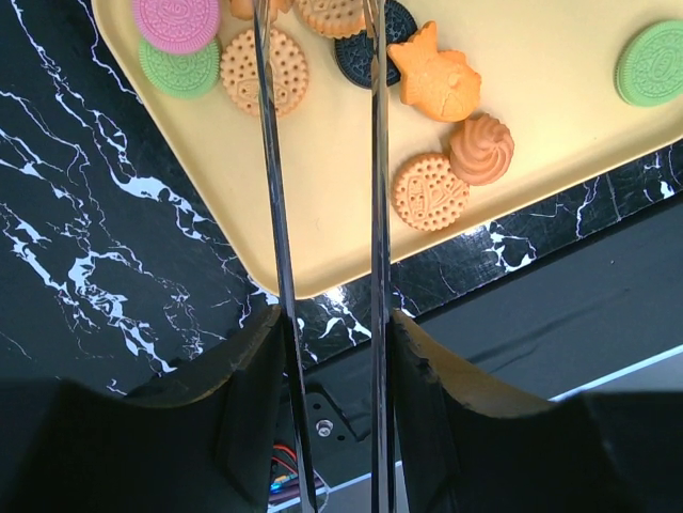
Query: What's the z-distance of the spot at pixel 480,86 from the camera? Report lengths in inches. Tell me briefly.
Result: It's 9.1 inches away.
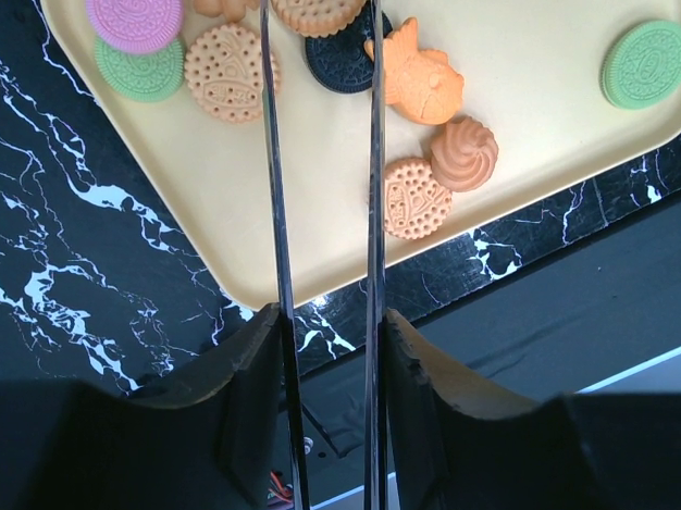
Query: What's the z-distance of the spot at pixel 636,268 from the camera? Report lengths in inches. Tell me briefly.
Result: It's 11.5 inches away.
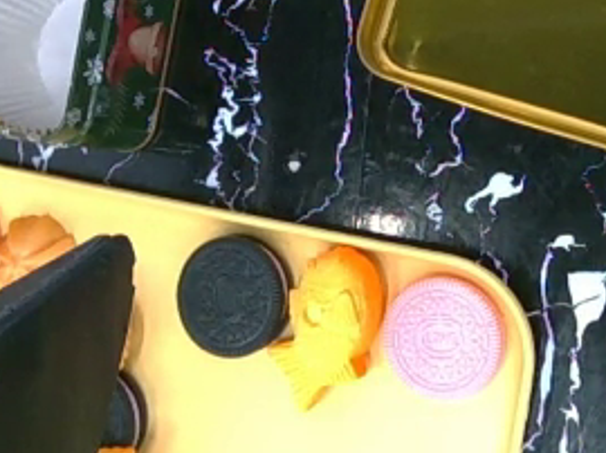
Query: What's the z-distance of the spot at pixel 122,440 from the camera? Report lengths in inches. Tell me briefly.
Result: It's 14.5 inches away.
